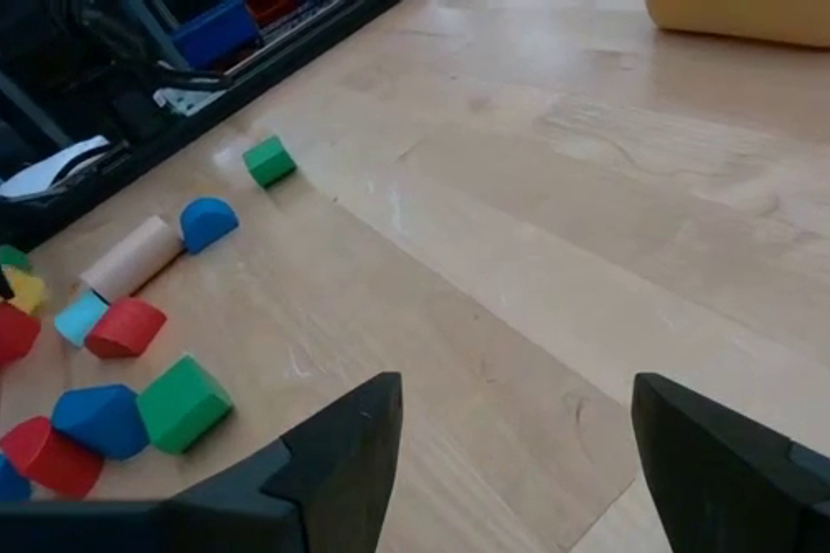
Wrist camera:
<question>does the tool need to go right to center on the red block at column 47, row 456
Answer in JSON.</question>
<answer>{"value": false}</answer>
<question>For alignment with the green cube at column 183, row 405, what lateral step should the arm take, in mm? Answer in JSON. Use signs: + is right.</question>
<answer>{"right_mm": -129}</answer>
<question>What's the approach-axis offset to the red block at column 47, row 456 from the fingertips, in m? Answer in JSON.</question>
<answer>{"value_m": 0.092}</answer>
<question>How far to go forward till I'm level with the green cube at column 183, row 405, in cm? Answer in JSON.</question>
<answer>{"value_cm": 9.8}</answer>
